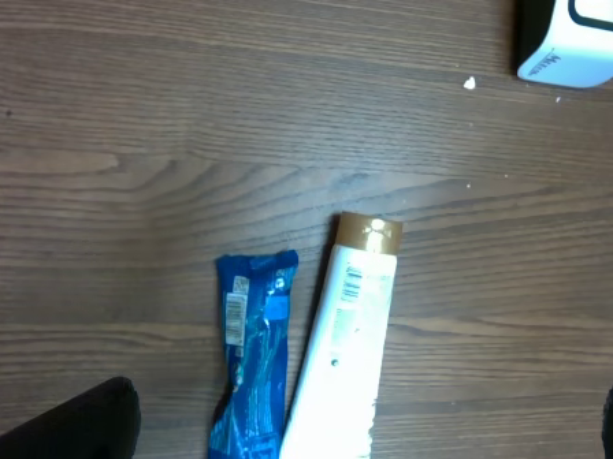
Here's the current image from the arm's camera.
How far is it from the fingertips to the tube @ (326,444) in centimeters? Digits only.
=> 27.7
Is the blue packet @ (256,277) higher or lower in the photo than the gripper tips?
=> higher
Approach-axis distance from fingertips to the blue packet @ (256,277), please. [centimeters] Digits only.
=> 20.5
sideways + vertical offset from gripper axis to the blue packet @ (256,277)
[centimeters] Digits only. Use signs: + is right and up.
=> -7.8, -8.8
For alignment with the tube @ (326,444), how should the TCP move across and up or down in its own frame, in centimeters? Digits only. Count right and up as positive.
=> -3.1, -21.6
